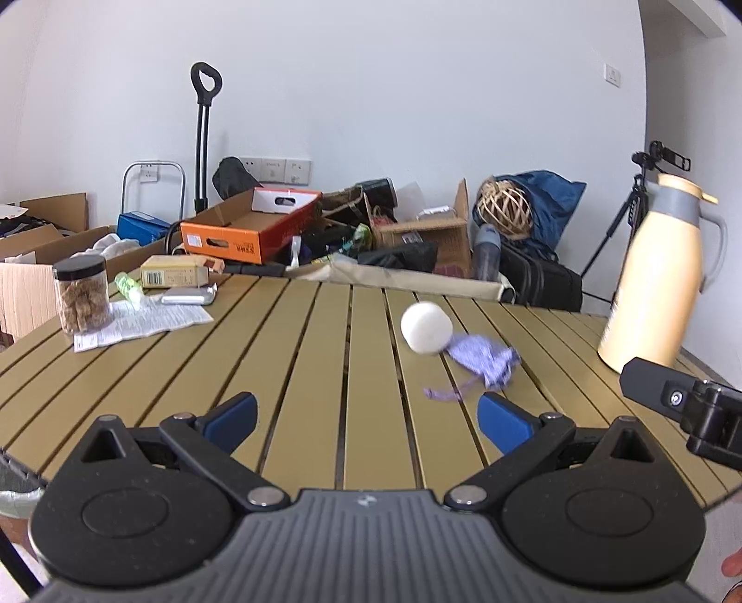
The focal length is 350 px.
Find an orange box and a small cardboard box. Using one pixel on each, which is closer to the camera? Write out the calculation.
Orange box: at (230, 231), depth ~ 67.4 cm
Small cardboard box: at (449, 233), depth ~ 81.7 cm
Compare the depths: 67.4 < 81.7
Closer: orange box
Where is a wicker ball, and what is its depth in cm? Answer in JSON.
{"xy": [503, 206], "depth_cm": 103.0}
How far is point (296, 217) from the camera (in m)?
0.798
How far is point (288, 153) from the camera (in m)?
1.101
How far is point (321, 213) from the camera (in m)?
0.948
